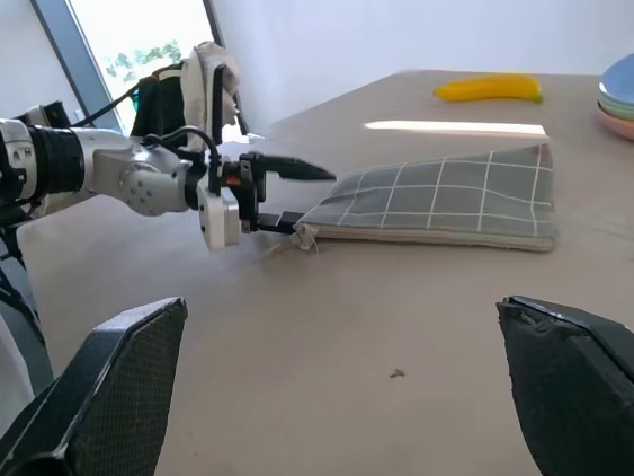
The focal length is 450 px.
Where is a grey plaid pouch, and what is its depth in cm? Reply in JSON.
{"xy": [487, 200], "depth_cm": 37.5}
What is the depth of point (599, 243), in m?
0.316
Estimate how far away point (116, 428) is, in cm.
6.6
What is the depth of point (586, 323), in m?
0.075
